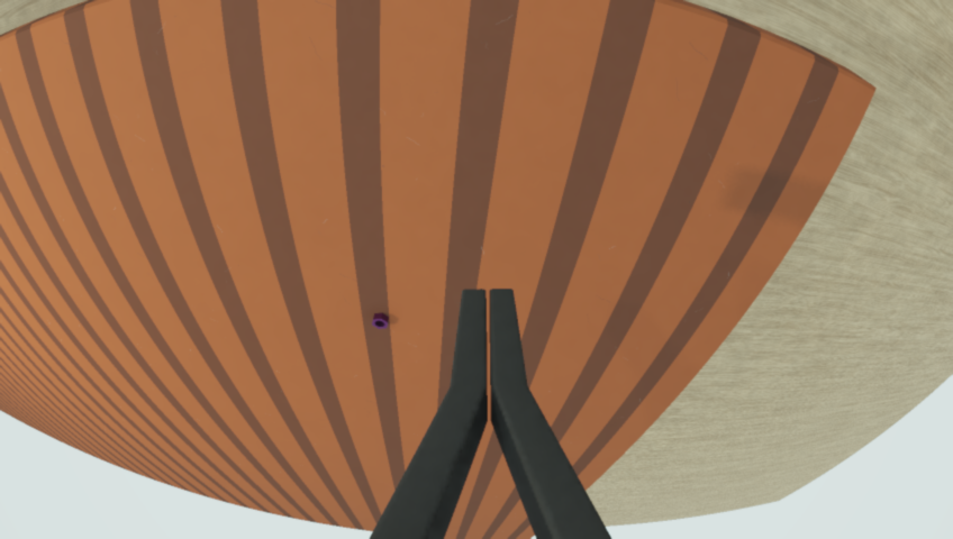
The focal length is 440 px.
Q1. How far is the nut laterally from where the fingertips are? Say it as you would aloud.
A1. Sixty-four millimetres to the left

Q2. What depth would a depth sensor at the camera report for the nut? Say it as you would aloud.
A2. Two hundred sixty-six millimetres

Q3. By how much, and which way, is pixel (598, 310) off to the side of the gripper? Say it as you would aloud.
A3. Seventy-one millimetres to the right

